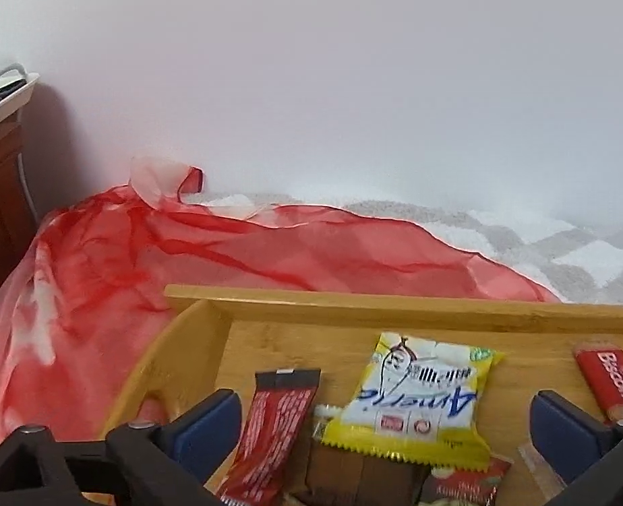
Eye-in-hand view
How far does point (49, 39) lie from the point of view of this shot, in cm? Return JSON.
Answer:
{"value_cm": 41.0}
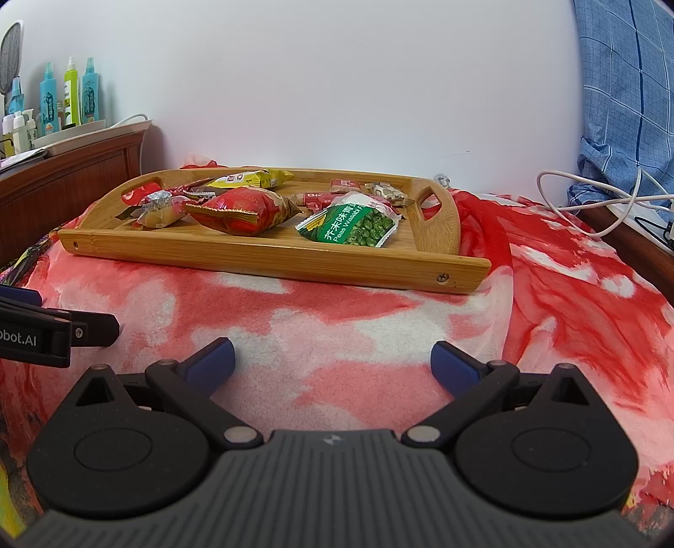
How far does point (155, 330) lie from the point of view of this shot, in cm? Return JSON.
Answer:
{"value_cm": 15.8}
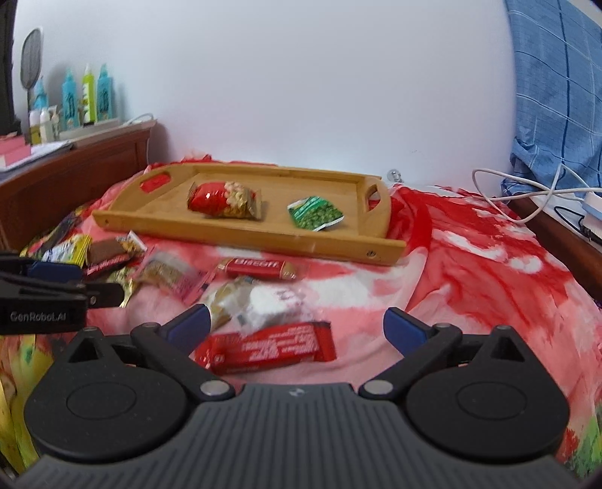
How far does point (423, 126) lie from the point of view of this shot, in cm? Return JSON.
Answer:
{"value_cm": 56.9}
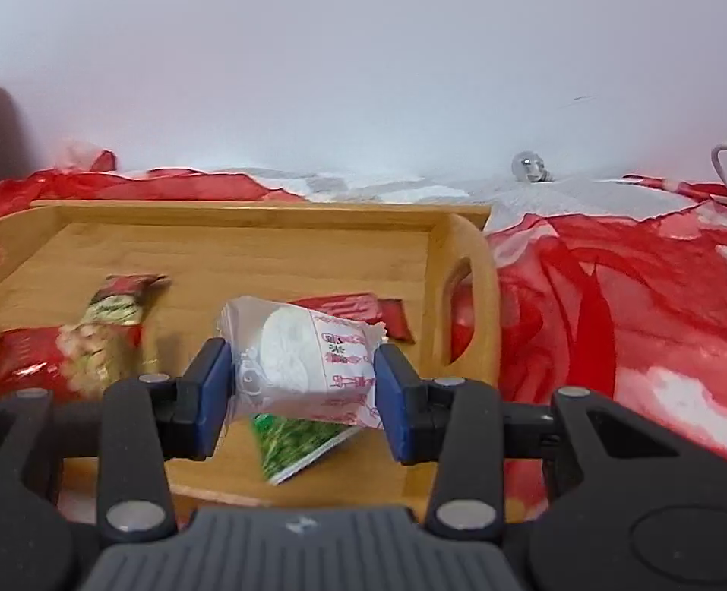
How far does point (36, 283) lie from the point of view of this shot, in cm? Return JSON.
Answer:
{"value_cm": 34.2}
